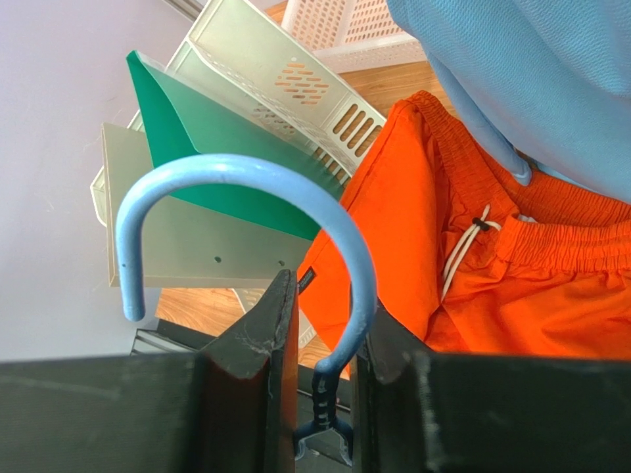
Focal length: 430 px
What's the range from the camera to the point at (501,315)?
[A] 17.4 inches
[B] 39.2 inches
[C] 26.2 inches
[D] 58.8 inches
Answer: A
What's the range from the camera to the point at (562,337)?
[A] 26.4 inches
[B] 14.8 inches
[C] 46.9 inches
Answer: B
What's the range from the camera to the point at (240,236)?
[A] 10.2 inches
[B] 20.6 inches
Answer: B
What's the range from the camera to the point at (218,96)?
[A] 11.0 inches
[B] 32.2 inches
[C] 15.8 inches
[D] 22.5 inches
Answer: D
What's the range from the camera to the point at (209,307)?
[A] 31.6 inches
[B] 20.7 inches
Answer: A
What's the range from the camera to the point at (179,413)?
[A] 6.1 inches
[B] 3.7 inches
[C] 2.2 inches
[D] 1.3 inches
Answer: D
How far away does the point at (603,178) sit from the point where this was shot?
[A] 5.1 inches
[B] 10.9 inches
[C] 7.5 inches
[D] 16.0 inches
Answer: B
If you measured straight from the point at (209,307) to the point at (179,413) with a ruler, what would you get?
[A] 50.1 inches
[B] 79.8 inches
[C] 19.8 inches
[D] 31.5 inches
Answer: D
